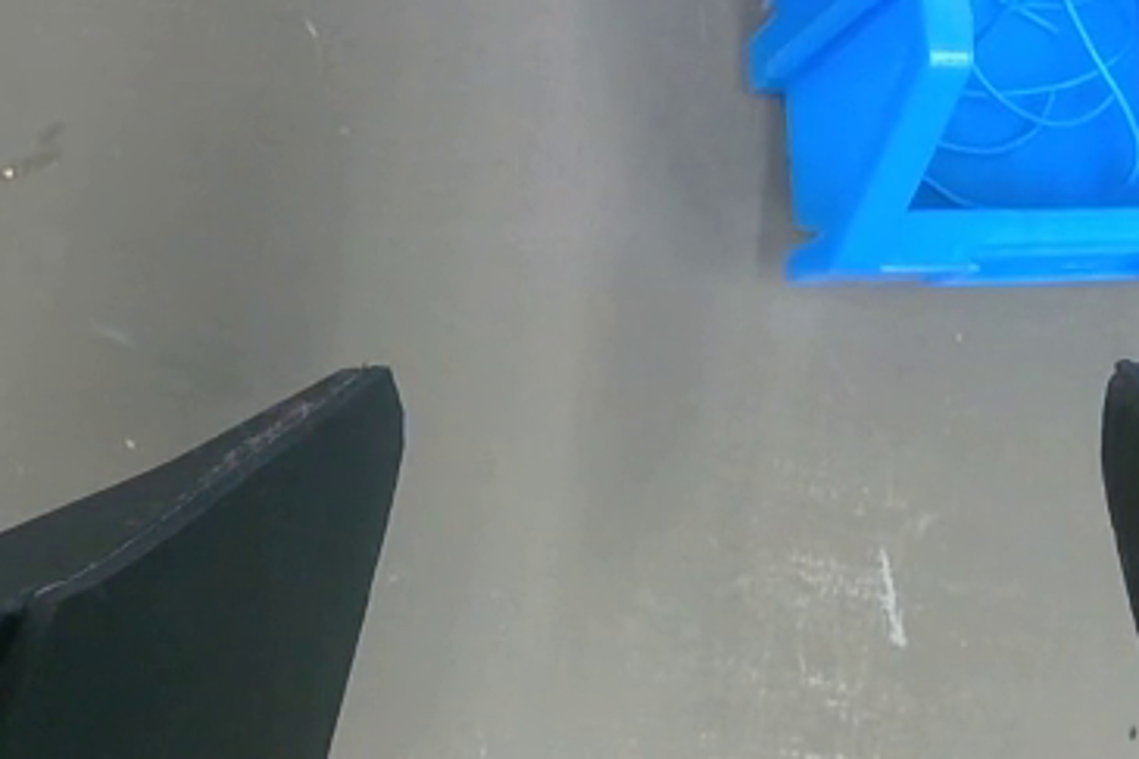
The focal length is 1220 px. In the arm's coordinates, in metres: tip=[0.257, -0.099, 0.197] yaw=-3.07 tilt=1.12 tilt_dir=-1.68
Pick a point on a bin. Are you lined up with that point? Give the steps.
Bin: at (859, 85)
Spot straight below the gripper: (509, 454)
Error right in the picture ~ 0.069 m
Error up in the picture ~ 0.085 m
Picture right, in the arm's axes = (cos(yaw), sin(yaw)) = (cos(-3.07), sin(-3.07)) = (-0.997, -0.072)
Picture up, in the arm's axes = (-sin(yaw), cos(yaw)) = (0.072, -0.997)
Move = error right * picture right + error up * picture up = 0.069 * (-0.997, -0.072) + 0.085 * (0.072, -0.997) = (-0.063, -0.090) m
New position = tip + move = (0.257, -0.099) + (-0.063, -0.090) = (0.194, -0.189) m
Distance to move = sqrt((-0.063)**2 + (-0.090)**2) = 0.110 m
Lined up (within 0.02 m)? 0.110 >= 0.02, so no
